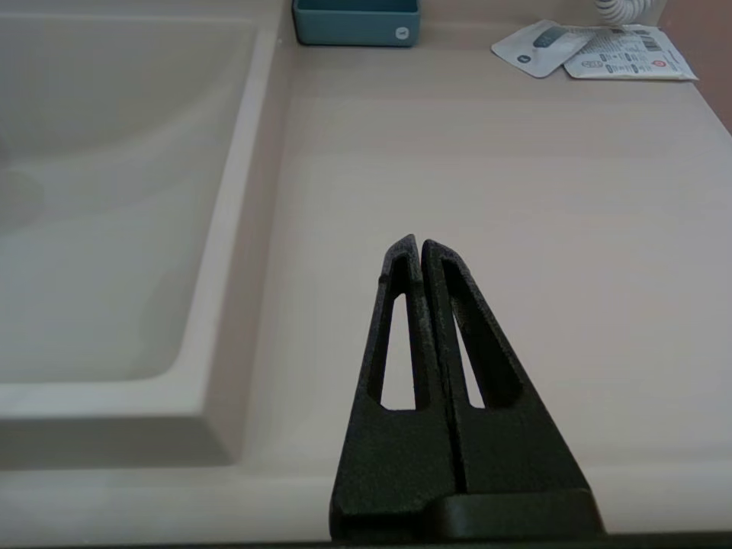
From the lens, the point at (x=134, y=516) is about 23 cm away.
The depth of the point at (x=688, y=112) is 41 cm.
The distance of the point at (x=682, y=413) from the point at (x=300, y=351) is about 21 cm.
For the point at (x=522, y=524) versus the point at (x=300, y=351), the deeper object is the point at (x=300, y=351).
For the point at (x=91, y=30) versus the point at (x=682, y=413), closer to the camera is the point at (x=682, y=413).
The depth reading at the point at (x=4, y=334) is 34 cm.
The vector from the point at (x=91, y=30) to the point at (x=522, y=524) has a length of 47 cm.
